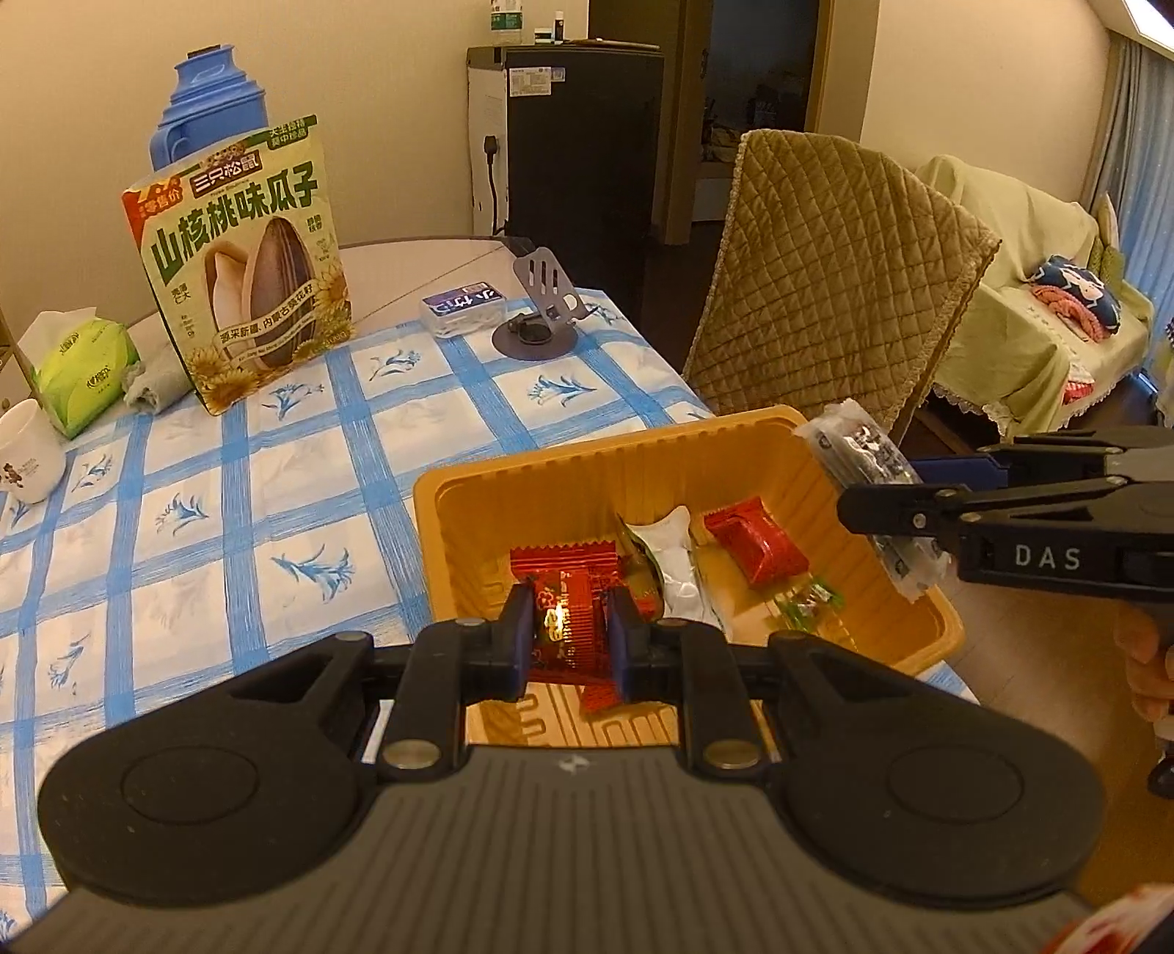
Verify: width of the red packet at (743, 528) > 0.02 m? Yes
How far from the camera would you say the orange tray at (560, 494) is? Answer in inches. 13.8 in
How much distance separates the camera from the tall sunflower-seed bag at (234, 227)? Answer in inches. 15.2 in
